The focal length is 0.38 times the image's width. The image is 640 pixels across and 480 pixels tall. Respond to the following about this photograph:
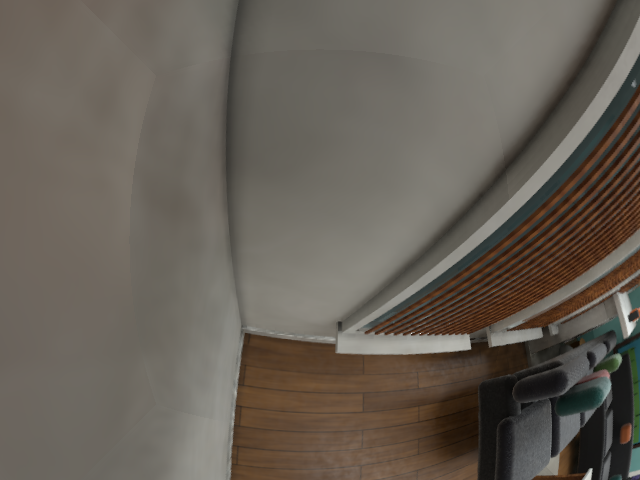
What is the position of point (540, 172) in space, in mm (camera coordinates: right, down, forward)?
(368, -113, 275)

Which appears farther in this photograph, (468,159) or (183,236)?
(468,159)

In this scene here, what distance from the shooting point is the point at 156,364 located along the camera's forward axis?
0.196 metres

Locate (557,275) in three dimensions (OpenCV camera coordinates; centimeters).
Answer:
(81.5, 12.2, 54.1)

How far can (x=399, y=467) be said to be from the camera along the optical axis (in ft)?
3.442

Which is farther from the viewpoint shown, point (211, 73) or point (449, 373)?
point (449, 373)

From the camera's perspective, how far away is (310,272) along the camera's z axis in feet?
2.278

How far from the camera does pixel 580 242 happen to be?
38.5 centimetres

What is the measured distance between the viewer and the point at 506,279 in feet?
1.840

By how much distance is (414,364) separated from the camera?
1519mm

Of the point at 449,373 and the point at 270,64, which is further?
the point at 449,373

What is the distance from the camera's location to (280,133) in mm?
336

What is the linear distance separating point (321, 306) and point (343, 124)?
74.6cm

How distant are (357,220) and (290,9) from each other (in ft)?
1.303

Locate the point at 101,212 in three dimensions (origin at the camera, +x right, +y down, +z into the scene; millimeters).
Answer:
(-130, -16, 102)

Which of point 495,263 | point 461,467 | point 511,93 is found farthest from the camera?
point 461,467

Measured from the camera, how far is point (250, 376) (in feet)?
4.059

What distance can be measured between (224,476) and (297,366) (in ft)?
2.655

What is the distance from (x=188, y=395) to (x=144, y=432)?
0.185 m

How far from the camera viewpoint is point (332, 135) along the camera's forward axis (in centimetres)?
33.7

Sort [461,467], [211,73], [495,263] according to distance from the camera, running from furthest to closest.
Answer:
[461,467] > [495,263] > [211,73]

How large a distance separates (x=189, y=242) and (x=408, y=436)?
5.889ft

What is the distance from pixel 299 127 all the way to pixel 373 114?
108 millimetres
